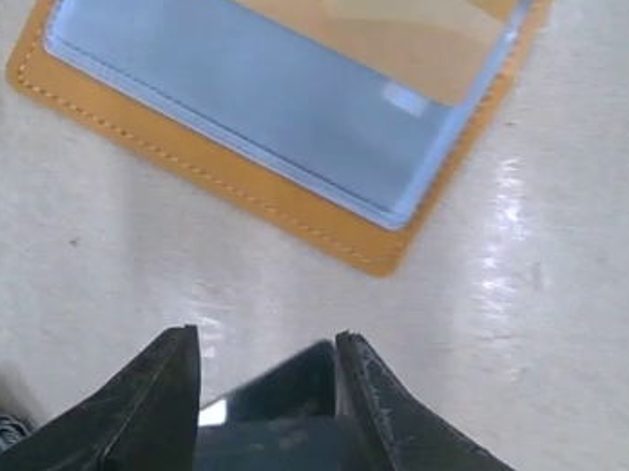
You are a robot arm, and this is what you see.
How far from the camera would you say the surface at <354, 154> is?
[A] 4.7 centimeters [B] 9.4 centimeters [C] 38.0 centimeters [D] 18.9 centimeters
D
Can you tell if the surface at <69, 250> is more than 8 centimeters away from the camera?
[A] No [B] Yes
B
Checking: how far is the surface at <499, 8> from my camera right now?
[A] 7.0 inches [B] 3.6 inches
A
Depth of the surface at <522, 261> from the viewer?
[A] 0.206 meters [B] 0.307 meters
A
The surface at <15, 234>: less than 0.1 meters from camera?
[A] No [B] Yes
A
